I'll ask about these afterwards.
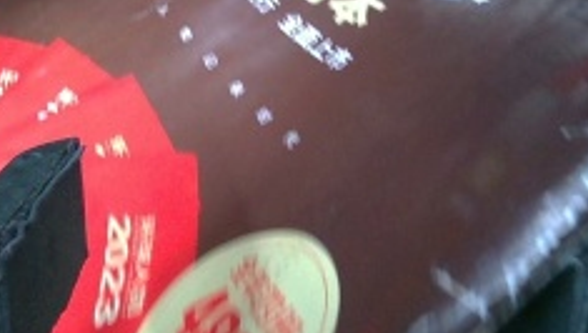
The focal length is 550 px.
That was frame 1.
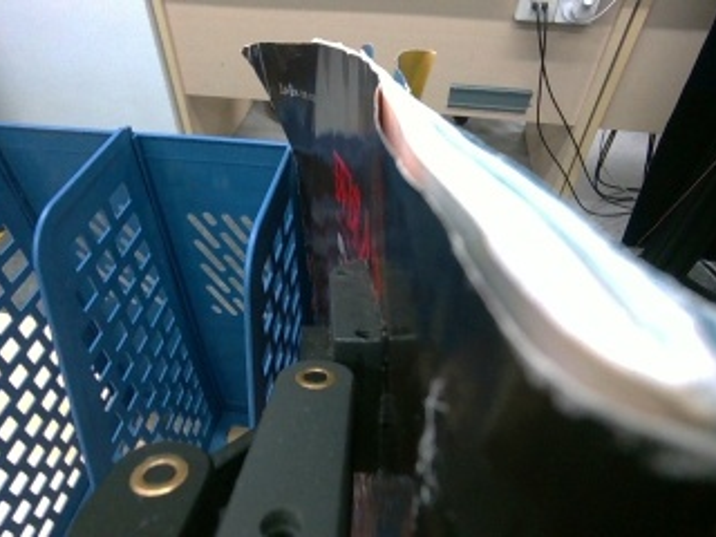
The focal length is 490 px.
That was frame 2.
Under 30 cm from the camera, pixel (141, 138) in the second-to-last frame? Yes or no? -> Yes.
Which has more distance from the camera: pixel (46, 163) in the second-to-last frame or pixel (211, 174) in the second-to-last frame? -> Pixel (211, 174) in the second-to-last frame.
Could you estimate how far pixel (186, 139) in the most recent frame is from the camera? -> ~22.9 cm.
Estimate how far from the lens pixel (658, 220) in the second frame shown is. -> ~118.0 cm.
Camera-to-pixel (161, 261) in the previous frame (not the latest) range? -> ~12.5 cm.
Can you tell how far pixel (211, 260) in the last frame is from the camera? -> ~28.6 cm.
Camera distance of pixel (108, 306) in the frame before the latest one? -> ~12.1 cm.
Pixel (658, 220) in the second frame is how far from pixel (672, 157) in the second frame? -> ~16.6 cm.
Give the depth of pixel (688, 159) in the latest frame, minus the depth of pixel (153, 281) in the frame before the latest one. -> 94.0 cm.
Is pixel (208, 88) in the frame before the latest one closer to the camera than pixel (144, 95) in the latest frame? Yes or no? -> Yes.
